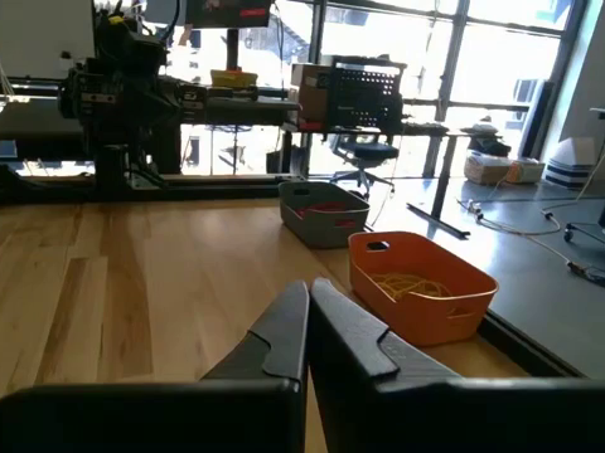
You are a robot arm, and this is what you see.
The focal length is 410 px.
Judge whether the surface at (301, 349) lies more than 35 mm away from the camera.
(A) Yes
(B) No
A
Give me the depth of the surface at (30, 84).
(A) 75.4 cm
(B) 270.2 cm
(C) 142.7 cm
B
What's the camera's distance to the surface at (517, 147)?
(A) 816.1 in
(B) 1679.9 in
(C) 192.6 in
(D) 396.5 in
C
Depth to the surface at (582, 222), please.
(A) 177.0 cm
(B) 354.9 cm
B
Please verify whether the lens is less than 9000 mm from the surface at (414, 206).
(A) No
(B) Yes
B
